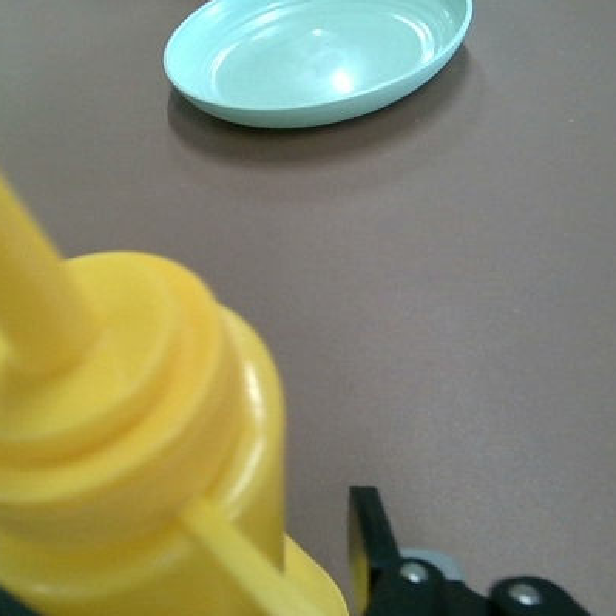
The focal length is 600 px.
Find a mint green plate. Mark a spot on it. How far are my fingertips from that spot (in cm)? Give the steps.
Where the fingertips would meet: pixel (243, 514), depth ~ 16.4 cm
Mint green plate: pixel (326, 40), depth ~ 40.5 cm
Ahead = object depth - fingertip depth = 40.5 - 16.4 = 24.1 cm
Right of the fingertips ~ 4.0 cm
Down from the fingertips ~ -23.4 cm
Distance = sqrt(ahead**2 + right**2 + down**2) = sqrt(24.1**2 + 4.0**2 + (-23.4)**2) = 33.8 cm
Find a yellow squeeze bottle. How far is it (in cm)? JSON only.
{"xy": [102, 406], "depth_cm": 6.3}
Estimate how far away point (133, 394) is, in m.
0.064
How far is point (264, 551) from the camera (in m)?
0.080
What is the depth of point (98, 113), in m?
0.413
